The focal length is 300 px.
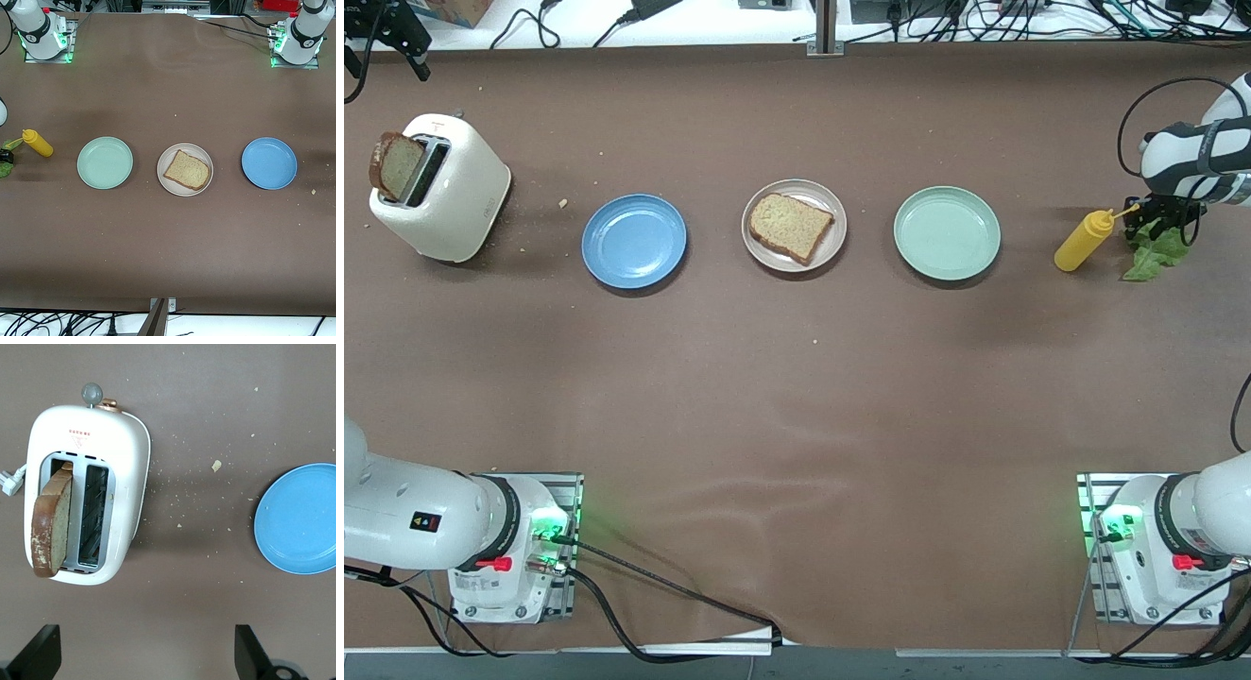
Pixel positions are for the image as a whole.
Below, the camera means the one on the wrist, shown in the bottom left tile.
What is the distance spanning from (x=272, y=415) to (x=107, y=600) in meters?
0.44

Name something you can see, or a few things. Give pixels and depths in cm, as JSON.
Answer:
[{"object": "white toaster", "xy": [127, 447], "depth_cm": 33.5}, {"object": "blue plate", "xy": [313, 518], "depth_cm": 51.8}]

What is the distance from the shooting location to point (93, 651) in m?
0.61

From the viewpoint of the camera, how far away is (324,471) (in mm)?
487

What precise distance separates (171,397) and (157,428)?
52mm

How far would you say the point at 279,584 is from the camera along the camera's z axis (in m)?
0.56

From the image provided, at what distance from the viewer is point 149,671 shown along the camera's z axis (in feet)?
2.05

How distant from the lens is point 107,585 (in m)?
0.57

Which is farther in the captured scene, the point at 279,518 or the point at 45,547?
the point at 279,518

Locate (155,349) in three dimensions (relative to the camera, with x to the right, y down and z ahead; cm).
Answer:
(-1.9, -24.5, 45.0)

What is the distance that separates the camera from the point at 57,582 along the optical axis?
0.56 metres

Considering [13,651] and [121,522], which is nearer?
[121,522]

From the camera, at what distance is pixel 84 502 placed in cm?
35.7

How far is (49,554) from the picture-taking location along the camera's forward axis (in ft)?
0.97

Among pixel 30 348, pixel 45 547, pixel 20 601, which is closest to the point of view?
pixel 45 547

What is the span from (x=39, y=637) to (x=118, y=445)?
23.9 cm

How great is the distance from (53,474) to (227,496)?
28.8cm

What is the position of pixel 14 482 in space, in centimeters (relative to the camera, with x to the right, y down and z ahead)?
(-25.1, -4.8, 48.2)
